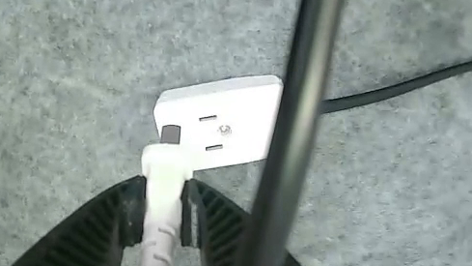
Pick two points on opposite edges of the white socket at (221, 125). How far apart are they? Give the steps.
Physical size ≈ 3.3 cm
Edges: (215, 82), (228, 165)
Size in pixels = √((228 - 215)² + (165 - 82)²) = 84 px
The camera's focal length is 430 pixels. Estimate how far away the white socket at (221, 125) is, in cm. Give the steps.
Depth = focal length × physical size / size in pixels = 430 × 3.3 / 84 = 16.9 cm
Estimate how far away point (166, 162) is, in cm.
13.7
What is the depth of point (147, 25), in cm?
17.1
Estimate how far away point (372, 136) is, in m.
0.177
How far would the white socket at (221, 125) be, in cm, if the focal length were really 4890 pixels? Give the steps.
Depth = focal length × physical size / size in pixels = 4890 × 3.3 / 84 = 192.1 cm
